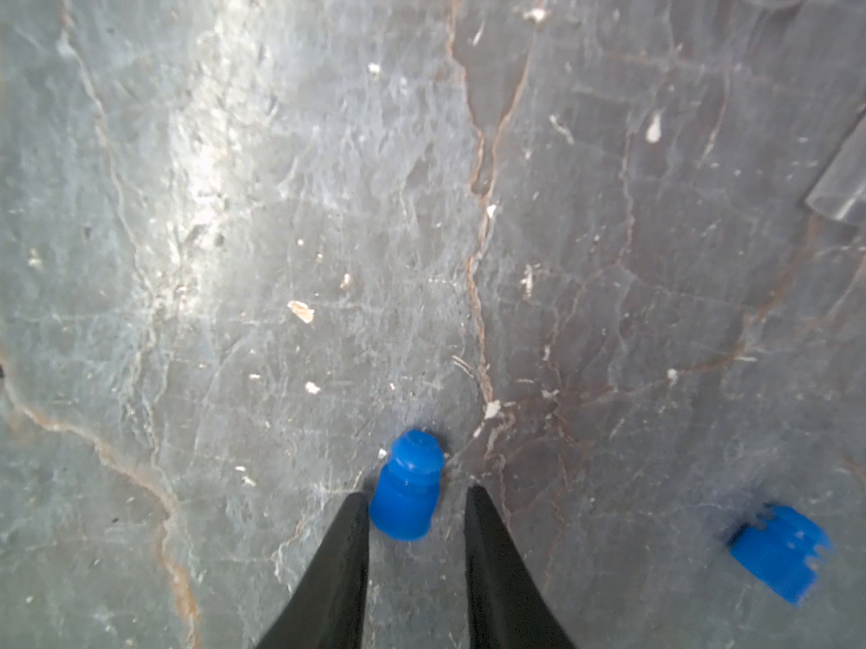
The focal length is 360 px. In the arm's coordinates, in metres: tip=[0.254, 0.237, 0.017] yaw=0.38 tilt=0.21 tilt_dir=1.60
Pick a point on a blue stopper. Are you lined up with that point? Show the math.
Blue stopper: at (403, 503)
Where the gripper would land: (413, 522)
Offset right in the image ≈ -0.003 m
Offset up in the image ≈ 0.006 m
Image right, in the arm's axes = (cos(yaw), sin(yaw)) = (cos(0.38), sin(0.38)) = (0.929, 0.371)
Image up, in the arm's axes = (-sin(yaw), cos(yaw)) = (-0.371, 0.929)
Move = offset right × image right + offset up × image up = -0.003 × (0.929, 0.371) + 0.006 × (-0.371, 0.929) = (-0.005, 0.004) m
Goal = tip + move = (0.254, 0.237) + (-0.005, 0.004) = (0.249, 0.241) m
Distance to move = √((-0.005)² + 0.004²) = 0.006 m
Lined up (within 0.02 m)? 0.006 < 0.02, so yes
